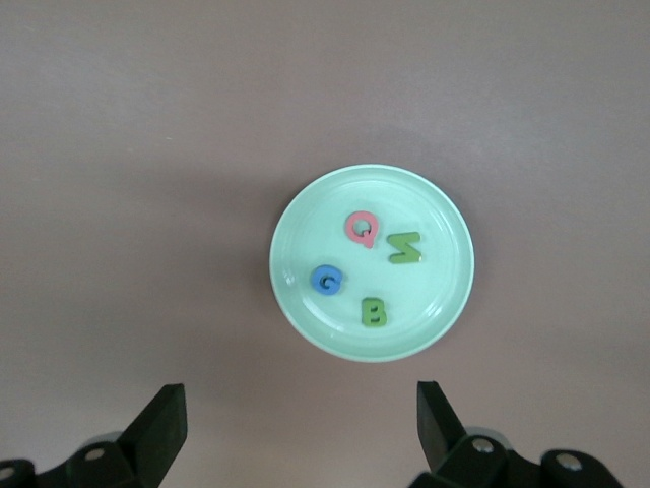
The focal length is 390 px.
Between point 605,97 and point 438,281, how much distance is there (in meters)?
0.224

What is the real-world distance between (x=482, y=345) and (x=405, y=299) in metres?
0.096

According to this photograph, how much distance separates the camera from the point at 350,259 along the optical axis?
408 millimetres

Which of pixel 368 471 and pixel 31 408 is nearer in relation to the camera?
pixel 368 471

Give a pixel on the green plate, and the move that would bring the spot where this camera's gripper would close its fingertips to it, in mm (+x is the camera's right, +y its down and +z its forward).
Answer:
(437,295), offset (123, -9, 237)

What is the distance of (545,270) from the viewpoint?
15.29 inches

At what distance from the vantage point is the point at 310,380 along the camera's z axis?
17.53 inches

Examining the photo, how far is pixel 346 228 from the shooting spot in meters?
0.399

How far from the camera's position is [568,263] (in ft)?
1.261

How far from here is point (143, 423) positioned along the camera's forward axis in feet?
0.389

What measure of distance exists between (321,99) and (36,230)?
358 millimetres

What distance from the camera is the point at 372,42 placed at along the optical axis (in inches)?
14.32

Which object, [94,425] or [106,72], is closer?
[106,72]

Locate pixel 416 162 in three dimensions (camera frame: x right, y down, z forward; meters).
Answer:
(0.087, -0.081, 0.382)

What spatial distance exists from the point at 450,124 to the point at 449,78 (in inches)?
1.62

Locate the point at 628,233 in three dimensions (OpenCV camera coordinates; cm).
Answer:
(28.7, -1.2, 37.2)

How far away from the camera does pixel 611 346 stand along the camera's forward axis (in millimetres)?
396

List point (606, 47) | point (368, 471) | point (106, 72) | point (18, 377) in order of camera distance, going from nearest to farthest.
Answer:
point (606, 47) → point (106, 72) → point (368, 471) → point (18, 377)
